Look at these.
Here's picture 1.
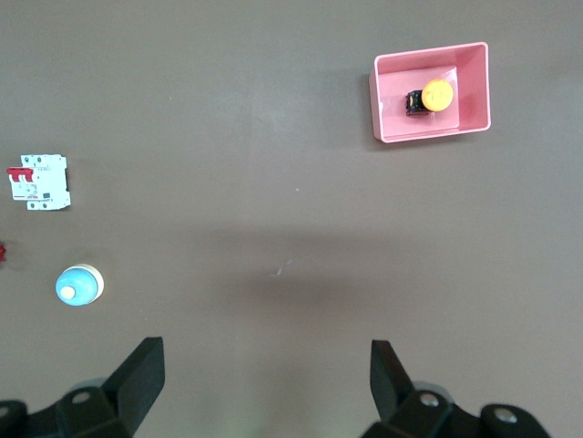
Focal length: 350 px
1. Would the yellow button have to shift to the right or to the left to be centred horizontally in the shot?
left
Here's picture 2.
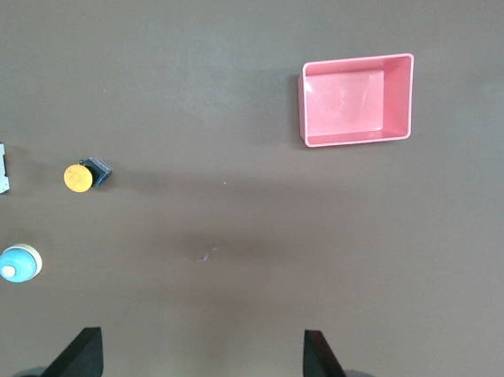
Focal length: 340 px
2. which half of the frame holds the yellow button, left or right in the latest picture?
left
